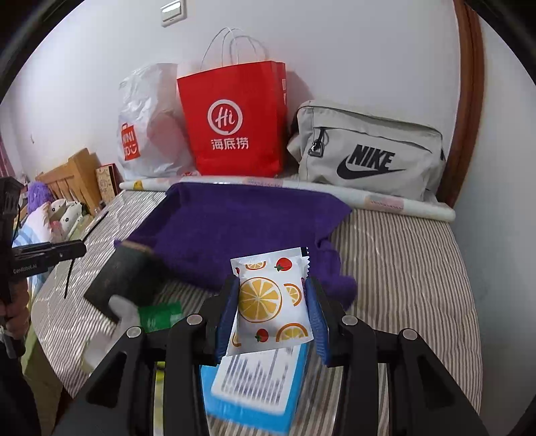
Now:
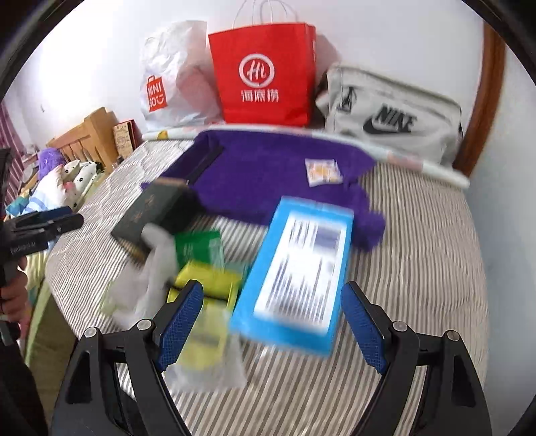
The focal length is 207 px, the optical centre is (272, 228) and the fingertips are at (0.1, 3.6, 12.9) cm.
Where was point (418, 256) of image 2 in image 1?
[398, 311]
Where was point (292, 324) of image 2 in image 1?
[249, 404]
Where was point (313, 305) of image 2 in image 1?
[268, 389]
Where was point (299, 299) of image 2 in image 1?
[254, 383]
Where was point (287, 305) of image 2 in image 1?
[243, 388]
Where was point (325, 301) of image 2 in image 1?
[281, 384]
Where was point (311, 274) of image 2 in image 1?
[266, 360]
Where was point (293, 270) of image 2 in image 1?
[249, 355]
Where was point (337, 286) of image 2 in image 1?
[295, 369]
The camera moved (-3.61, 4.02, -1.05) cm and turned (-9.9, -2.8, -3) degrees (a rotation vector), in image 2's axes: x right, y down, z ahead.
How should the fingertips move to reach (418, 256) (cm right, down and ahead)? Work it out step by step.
Match in image 1: (398, 311)
Lens distortion: too large to triangulate
Estimated depth: about 24.7 cm
Right of the camera: about 21.5 cm
Down from the camera: about 4.2 cm
From the fingertips = (right, down, depth) - fingertips = (21.5, 4.2, 24.7) - (0.1, 3.6, 12.9) = (21.4, 0.6, 11.8) cm
If I closed now, would that point be between the fingertips? no
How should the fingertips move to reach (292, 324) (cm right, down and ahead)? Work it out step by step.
Match in image 1: (249, 404)
Lens distortion: too large to triangulate
Estimated depth: about 15.5 cm
Right of the camera: about 1.6 cm
Down from the camera: about 7.8 cm
From the fingertips = (right, down, depth) - fingertips = (1.6, 7.8, 15.5) - (0.1, 3.6, 12.9) = (1.5, 4.2, 2.6) cm
If I closed now, would that point be between the fingertips? no
